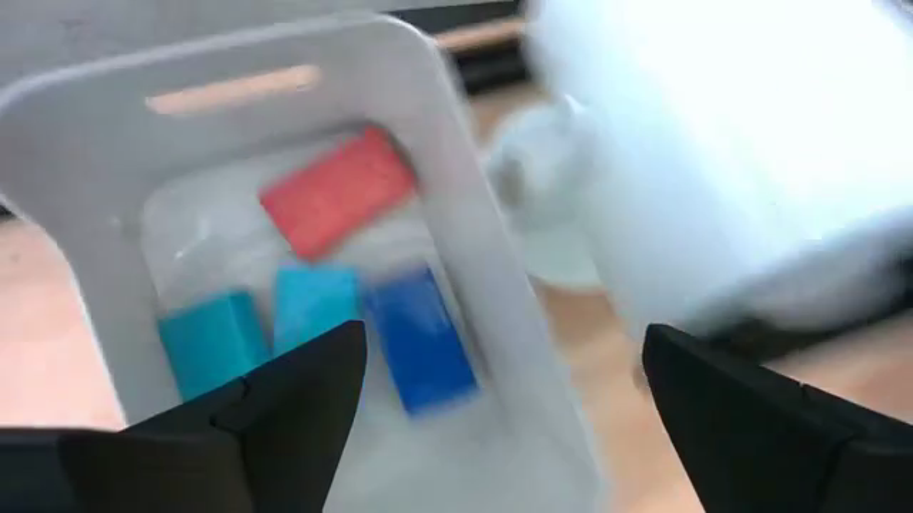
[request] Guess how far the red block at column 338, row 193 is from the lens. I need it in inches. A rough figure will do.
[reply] Estimated at 8 in.
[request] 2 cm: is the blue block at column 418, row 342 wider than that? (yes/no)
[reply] Yes.
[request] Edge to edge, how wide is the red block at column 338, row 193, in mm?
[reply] Just about 36 mm.
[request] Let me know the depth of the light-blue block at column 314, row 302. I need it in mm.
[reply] Depth: 197 mm.
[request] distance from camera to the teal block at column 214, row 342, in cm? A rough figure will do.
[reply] 18 cm or so.
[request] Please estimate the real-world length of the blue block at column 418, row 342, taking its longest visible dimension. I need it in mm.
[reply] It's 61 mm long.
